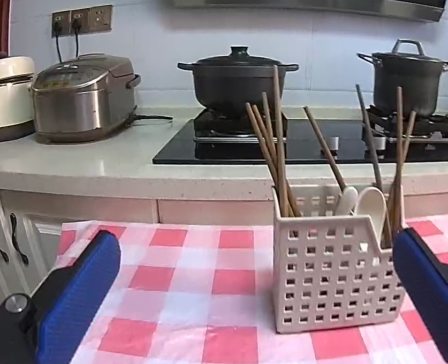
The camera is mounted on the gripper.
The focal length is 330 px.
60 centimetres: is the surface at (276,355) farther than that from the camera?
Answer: Nope
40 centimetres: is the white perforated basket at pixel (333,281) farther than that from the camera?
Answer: Nope
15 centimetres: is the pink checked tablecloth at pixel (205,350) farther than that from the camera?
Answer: Yep
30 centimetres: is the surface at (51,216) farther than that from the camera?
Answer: Yep
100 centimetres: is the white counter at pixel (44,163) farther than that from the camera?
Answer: Nope
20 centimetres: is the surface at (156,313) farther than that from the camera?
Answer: Yep
